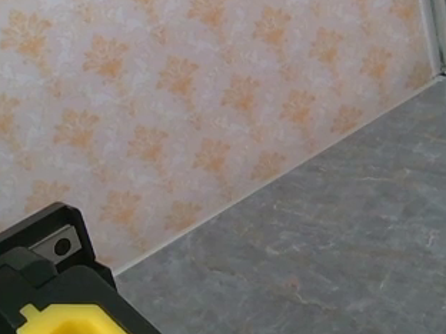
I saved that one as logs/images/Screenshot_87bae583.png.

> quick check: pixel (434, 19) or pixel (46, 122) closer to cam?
pixel (46, 122)
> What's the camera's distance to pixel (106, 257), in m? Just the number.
0.749
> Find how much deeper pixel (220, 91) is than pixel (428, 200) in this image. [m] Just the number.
0.157
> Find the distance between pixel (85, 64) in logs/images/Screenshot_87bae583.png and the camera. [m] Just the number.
0.654
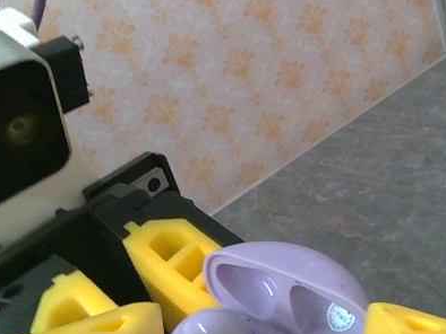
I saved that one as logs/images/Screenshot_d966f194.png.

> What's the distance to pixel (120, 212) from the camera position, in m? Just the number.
0.151
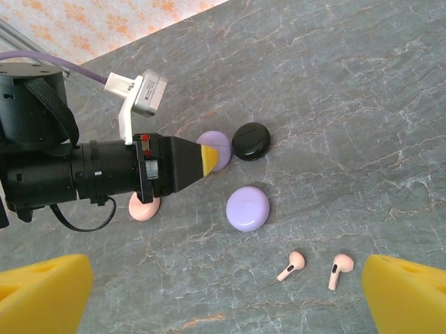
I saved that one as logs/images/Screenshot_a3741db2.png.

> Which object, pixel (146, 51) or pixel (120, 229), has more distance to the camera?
pixel (146, 51)
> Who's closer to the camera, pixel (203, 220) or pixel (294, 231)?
pixel (294, 231)
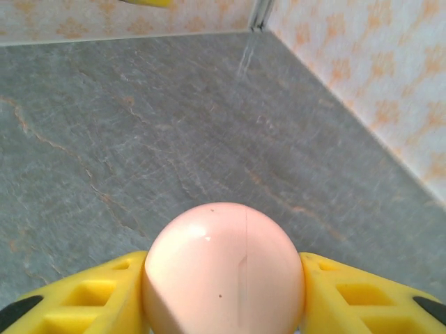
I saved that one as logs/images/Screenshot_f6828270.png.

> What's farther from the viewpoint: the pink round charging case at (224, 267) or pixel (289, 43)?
pixel (289, 43)
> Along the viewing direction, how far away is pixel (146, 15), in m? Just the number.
0.609
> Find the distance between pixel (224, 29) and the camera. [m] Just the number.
0.747
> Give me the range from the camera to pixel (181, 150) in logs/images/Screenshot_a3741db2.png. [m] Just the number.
0.277
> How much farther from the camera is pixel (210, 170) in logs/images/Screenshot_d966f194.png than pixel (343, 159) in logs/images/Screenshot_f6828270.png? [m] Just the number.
0.263
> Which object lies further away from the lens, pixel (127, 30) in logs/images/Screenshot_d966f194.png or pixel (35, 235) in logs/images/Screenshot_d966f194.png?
pixel (127, 30) in logs/images/Screenshot_d966f194.png
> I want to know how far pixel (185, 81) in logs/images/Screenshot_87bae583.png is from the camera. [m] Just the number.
0.714
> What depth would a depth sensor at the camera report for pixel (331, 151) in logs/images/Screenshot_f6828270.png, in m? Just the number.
0.493
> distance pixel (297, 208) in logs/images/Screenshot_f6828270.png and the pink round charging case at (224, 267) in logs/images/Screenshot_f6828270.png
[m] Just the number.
0.344
